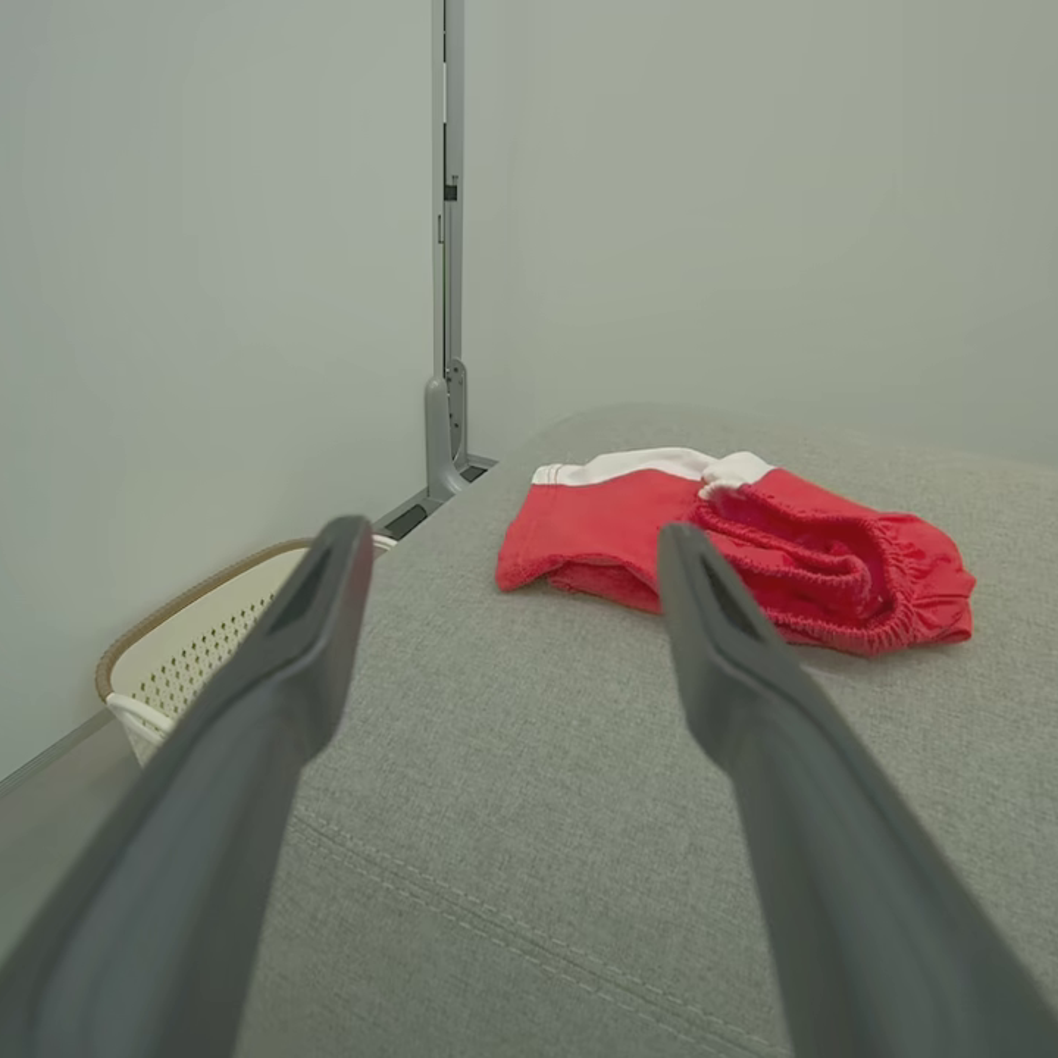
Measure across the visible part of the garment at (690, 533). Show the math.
Real size ~ 24.0 cm
Edge pixels: (523, 503), (974, 585)
Apparent size = sqrt((974 - 523)**2 + (585 - 503)**2) = 458 px
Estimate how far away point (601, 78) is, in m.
0.886
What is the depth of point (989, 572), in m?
0.377
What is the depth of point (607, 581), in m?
0.352
